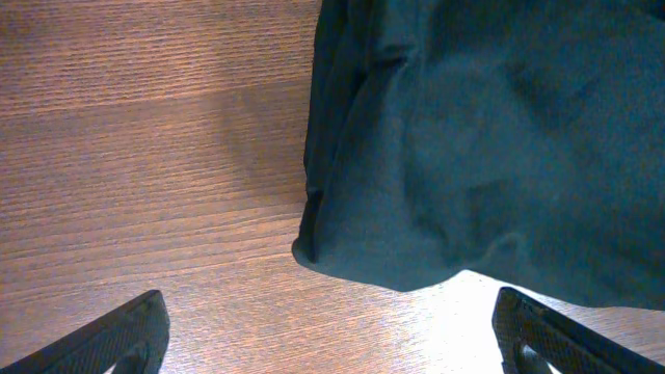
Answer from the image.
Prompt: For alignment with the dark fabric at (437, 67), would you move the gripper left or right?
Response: Compared with the jaws, the dark fabric at (437, 67) is off to the right.

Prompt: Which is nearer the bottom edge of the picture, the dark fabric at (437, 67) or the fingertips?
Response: The fingertips are nearer the bottom of the picture than the dark fabric at (437, 67).

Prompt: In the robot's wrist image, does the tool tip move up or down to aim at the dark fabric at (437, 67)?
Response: The gripper, to aim squarely at the dark fabric at (437, 67), must move in the image up.

